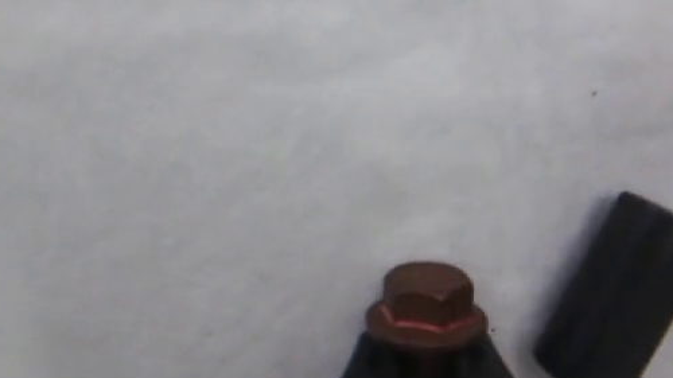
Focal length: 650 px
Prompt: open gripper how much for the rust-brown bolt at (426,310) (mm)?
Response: Something like 19 mm.

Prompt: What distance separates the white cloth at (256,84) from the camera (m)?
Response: About 0.109 m.

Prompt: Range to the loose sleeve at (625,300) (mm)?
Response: Around 111 mm.

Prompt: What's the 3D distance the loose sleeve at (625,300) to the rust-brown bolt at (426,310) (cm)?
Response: approx 3.4 cm

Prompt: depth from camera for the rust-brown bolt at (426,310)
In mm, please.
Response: Its depth is about 107 mm.

